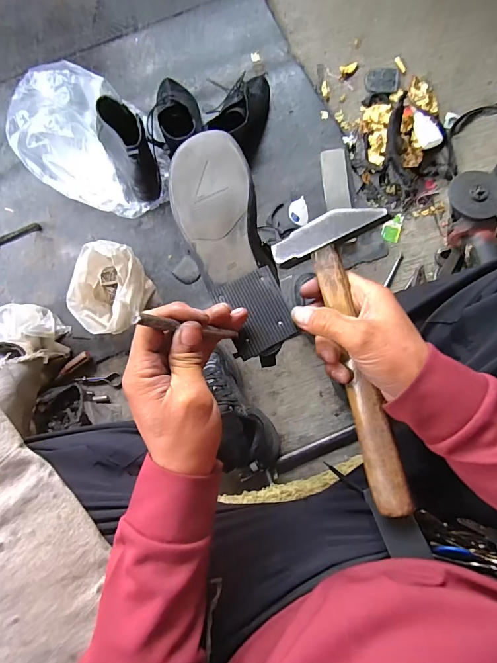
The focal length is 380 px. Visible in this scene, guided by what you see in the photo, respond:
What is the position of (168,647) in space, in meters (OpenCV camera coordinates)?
(-0.053, 0.210, 0.253)

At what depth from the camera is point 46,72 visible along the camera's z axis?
684 mm

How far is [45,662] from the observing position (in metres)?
0.31

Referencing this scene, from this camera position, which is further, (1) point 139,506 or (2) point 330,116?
(2) point 330,116

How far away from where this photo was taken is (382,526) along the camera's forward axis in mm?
321

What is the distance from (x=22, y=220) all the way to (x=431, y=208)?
780mm

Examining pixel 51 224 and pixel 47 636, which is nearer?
pixel 47 636

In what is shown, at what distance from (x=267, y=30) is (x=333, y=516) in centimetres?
84.9

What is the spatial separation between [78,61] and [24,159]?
24.0 centimetres

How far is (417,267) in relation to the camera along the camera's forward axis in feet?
2.35

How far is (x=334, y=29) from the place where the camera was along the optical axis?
73.3 cm

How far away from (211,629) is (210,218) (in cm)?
37.0

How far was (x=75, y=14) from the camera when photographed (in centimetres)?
74.0

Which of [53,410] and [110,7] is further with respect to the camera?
[110,7]

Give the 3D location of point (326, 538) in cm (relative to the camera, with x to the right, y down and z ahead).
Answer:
(7.4, 19.5, 35.8)

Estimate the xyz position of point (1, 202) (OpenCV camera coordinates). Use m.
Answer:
(-0.475, -0.247, 0.731)

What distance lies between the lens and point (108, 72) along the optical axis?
74.4 cm

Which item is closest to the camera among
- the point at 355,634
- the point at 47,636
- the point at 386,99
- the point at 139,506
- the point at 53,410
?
the point at 355,634

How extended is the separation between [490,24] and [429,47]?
0.360 feet

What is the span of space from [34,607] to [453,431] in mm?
363

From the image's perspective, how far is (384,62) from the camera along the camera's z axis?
72.7 cm

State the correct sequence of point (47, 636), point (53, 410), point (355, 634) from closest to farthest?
point (355, 634) < point (47, 636) < point (53, 410)

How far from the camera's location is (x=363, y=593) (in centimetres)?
26.0
